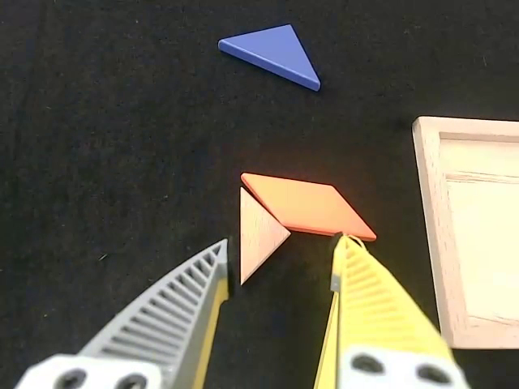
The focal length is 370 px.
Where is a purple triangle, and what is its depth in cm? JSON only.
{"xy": [275, 53], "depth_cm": 22.4}
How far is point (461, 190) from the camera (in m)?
0.205
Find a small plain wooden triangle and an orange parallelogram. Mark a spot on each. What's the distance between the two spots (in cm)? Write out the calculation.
Small plain wooden triangle: at (258, 235), depth ≈ 17.9 cm
Orange parallelogram: at (308, 205), depth ≈ 18.9 cm
Gap across the image ≈ 3.0 cm
Depth gap = 18.9 - 17.9 = 1.0 cm
Straight-line distance = √(gap across the image² + depth gap²) = √(3.0² + 1.0²) = 3.2 cm
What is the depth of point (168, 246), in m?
0.181
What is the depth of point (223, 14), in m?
0.235
